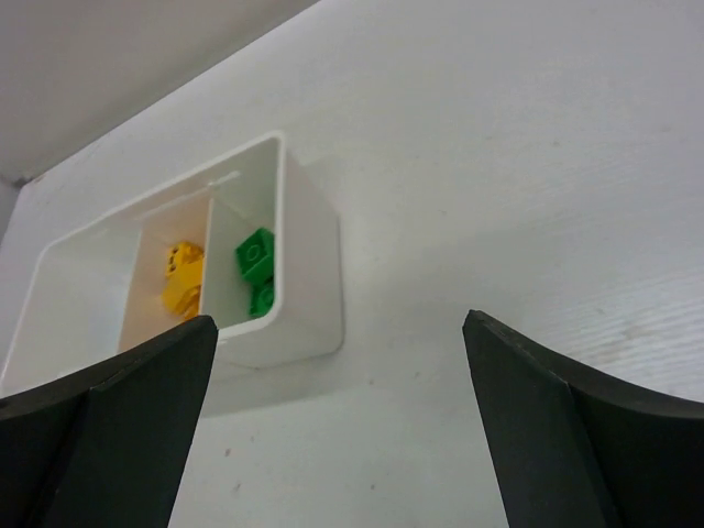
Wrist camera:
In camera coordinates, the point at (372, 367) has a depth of 11.6in.
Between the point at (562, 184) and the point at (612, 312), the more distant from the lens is the point at (562, 184).
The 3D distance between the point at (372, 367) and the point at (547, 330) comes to 4.5in.
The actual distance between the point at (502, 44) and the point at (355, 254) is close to 8.2in.
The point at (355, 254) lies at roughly 13.3in from the camera.
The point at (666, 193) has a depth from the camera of 9.7in.
